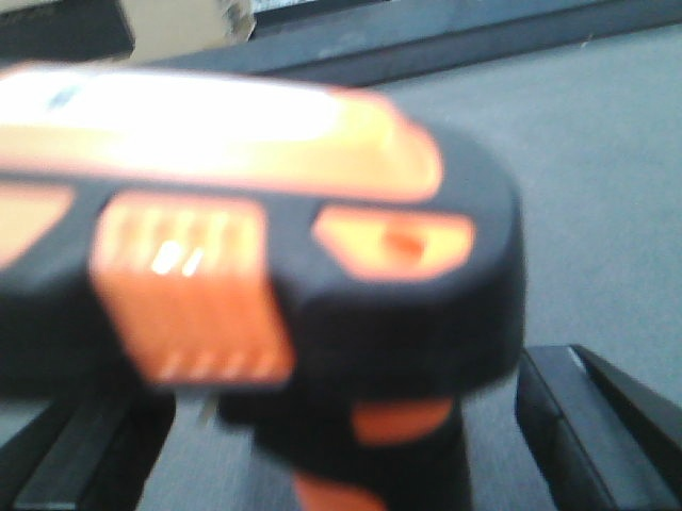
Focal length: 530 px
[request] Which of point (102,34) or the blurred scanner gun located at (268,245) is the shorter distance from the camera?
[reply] The blurred scanner gun located at (268,245).
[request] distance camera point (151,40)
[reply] 63.7 cm.
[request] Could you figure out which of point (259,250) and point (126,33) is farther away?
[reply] Point (126,33).
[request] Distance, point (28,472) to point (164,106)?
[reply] 5.3 cm.
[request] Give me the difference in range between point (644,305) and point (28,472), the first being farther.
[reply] 20.2 cm.
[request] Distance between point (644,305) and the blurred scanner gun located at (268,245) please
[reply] 27.3 cm.
